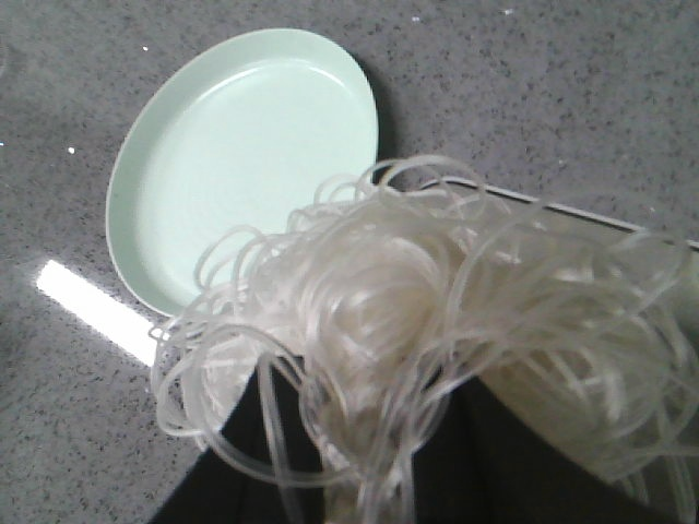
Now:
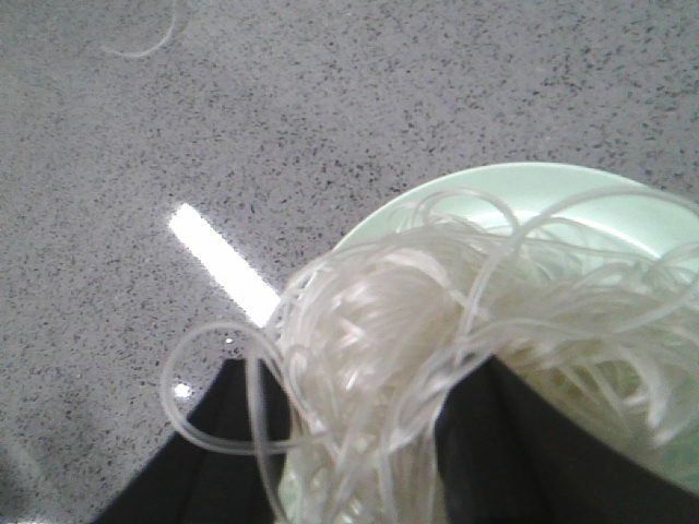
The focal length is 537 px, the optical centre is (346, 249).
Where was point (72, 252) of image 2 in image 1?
out of view
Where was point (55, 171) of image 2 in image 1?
out of view
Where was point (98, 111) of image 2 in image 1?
out of view
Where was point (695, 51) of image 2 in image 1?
out of view
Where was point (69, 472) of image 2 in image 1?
out of view
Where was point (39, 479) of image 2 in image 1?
out of view
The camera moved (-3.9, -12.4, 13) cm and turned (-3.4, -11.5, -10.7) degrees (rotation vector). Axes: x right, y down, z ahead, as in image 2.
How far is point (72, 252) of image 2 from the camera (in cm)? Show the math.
In image 1: out of view, so can't triangulate
Depth by eye ≈ 38.3 cm
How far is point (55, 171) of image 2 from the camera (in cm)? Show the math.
In image 1: out of view, so can't triangulate
Depth by eye ≈ 44.0 cm
